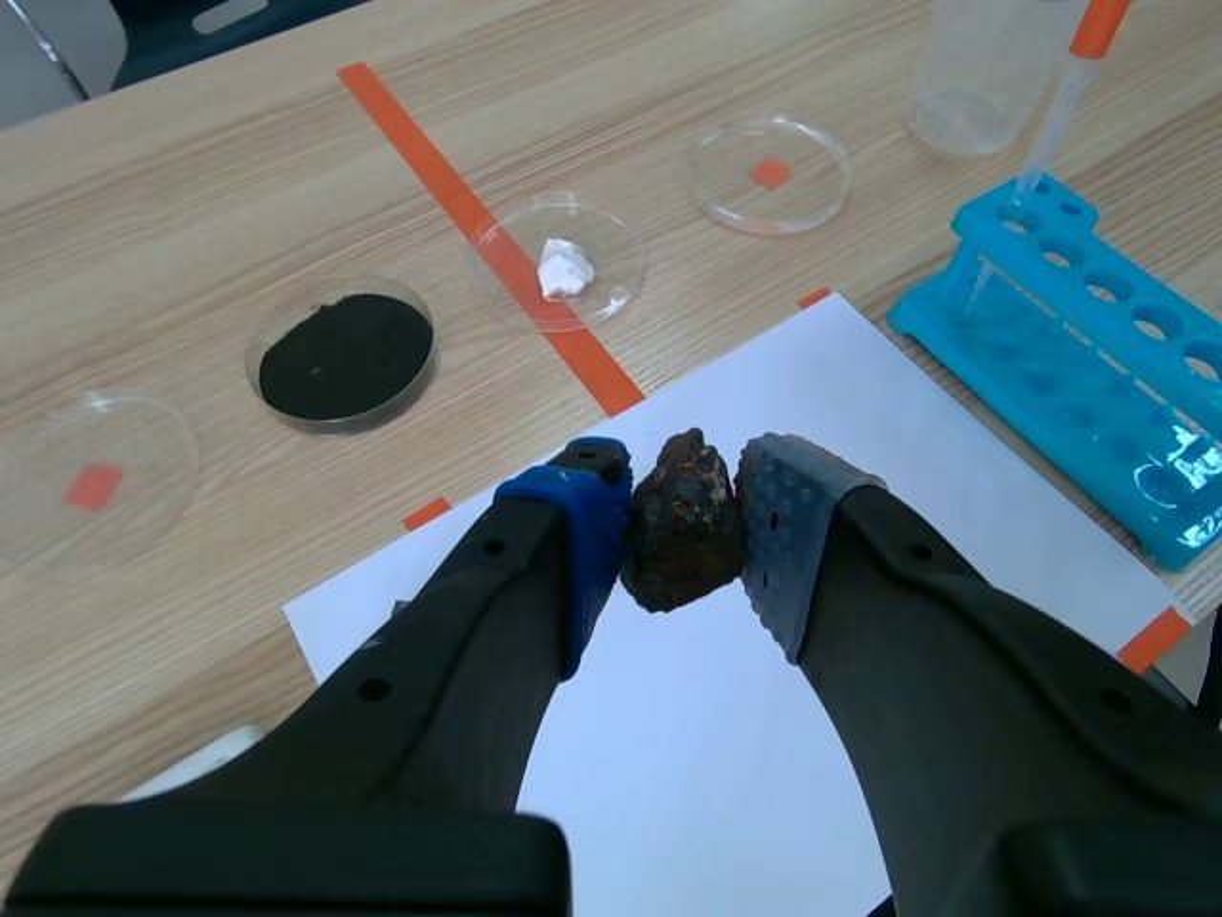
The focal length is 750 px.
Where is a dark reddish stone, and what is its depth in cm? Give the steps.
Pixel: (686, 520)
Opposite edges: (682, 434), (682, 604)
Span in pixels = 604 − 434 = 170 px
True span ≈ 3.2 cm
Distance = focal length × true span / span in pixels = 750 × 3.2 / 170 = 14.1 cm
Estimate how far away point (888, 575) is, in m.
0.098
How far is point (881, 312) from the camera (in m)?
0.375
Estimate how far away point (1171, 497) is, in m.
0.296
